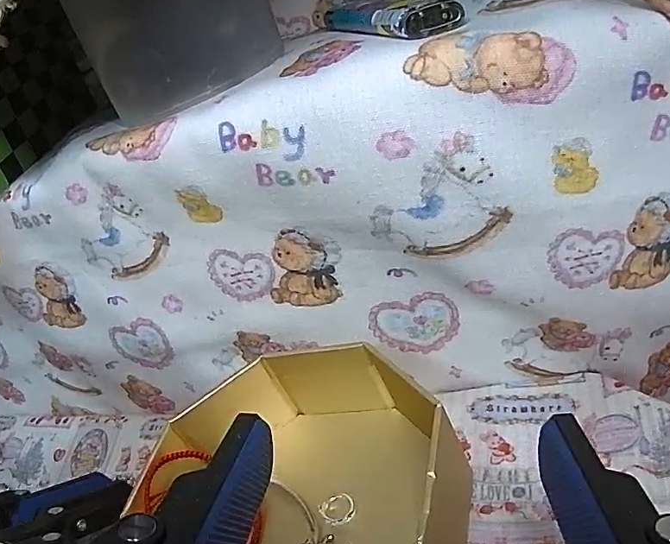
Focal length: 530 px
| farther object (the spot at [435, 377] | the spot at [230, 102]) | spot at [435, 377] |
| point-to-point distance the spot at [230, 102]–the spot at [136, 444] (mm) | 186 |
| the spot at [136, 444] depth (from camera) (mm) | 258 |
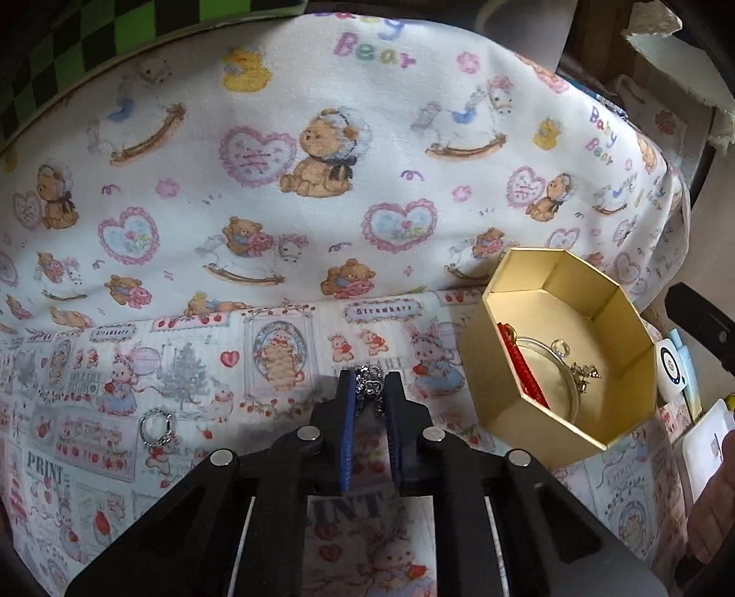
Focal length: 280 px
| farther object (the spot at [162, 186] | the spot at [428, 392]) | spot at [428, 392] |
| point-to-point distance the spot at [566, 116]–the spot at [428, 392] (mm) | 152 |
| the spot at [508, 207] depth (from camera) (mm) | 132 |
